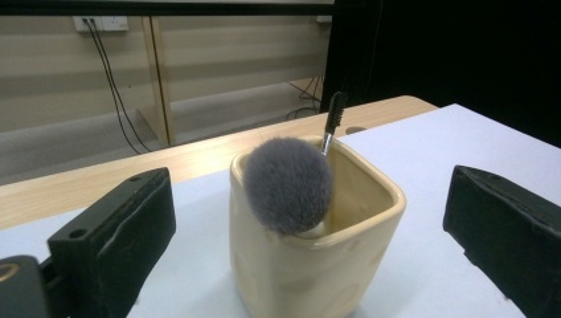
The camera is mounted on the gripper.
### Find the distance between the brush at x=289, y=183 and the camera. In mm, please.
93

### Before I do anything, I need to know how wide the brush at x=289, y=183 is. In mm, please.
29

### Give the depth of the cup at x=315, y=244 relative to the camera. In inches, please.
4.9

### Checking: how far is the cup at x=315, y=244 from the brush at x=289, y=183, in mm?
44

